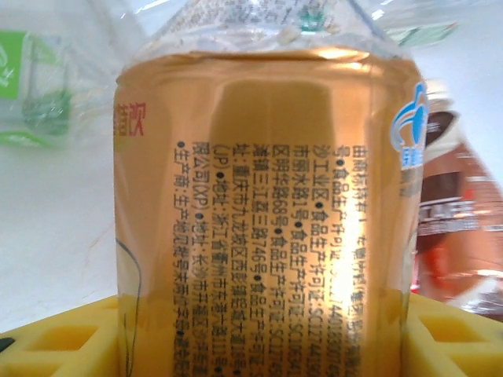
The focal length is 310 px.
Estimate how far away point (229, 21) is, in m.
0.061
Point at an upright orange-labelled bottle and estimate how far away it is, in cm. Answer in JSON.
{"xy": [263, 212], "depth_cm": 5.5}
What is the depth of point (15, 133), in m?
0.167
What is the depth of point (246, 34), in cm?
5.8
